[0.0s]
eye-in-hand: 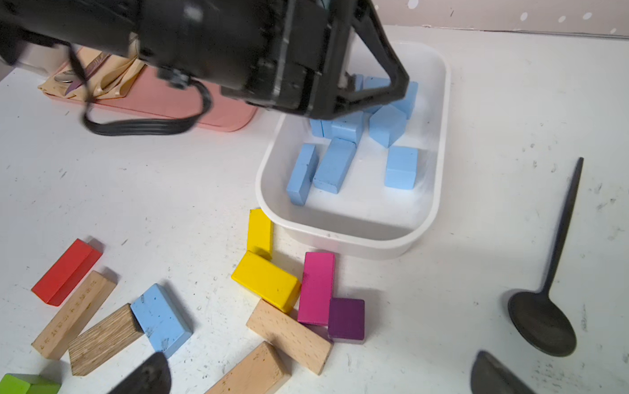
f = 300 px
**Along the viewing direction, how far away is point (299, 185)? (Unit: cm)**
approximately 31 cm

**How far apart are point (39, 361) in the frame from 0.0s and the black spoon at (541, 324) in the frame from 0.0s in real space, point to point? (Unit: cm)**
approximately 45 cm

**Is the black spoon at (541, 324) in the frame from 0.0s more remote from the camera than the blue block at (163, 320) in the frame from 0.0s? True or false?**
false

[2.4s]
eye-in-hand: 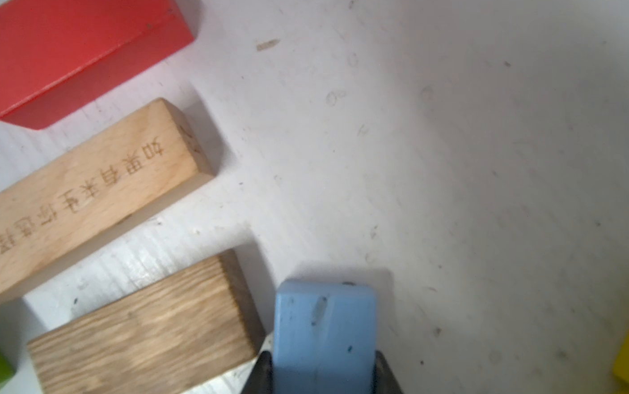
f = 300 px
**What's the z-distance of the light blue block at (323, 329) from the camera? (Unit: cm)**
approximately 9 cm

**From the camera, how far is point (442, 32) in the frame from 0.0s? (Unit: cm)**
approximately 45 cm

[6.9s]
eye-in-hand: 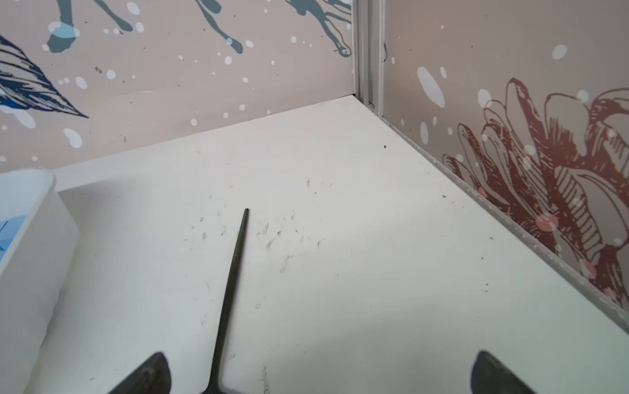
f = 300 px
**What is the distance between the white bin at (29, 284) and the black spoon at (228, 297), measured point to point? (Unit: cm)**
approximately 13 cm

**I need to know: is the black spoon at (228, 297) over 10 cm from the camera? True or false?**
true

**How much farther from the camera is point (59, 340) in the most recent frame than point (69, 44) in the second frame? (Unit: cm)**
13 cm

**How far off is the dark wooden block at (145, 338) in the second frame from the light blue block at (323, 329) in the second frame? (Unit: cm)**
approximately 5 cm

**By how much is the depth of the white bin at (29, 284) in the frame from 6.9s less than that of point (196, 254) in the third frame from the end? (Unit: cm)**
11 cm

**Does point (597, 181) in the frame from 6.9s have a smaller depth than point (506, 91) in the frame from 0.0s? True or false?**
true

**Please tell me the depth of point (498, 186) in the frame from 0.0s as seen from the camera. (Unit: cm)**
approximately 32 cm

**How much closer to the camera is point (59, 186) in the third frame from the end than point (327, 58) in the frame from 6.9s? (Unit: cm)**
10 cm

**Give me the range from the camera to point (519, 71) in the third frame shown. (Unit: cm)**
approximately 27 cm

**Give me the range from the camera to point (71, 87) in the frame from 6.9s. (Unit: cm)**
approximately 41 cm

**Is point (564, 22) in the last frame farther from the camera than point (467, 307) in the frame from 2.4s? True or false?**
true

